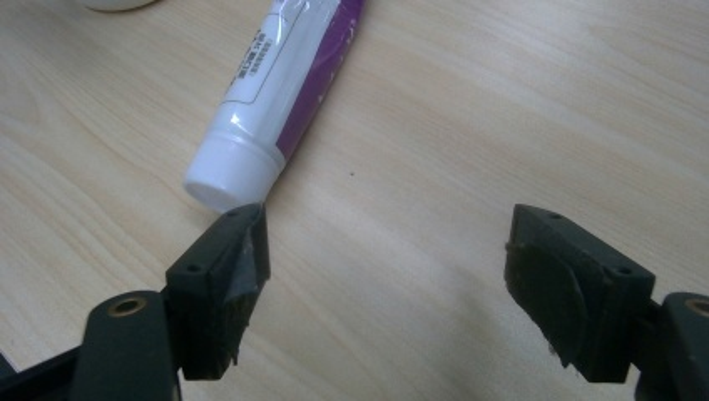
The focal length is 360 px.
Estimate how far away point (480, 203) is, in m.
0.139
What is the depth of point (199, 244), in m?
0.074
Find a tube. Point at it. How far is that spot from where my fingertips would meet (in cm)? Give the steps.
Where the fingertips would meet: at (382, 228), depth ≈ 11.2 cm
Tube: at (293, 57), depth ≈ 13.9 cm
Forward = object depth − fingertip depth = 13.9 − 11.2 = 2.7 cm
Right of the fingertips ≈ -3.2 cm
Down from the fingertips ≈ -6.3 cm
Distance = √(forward² + right² + down²) = √(2.7² + (-3.2)² + (-6.3)²) = 7.6 cm
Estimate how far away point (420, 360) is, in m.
0.117
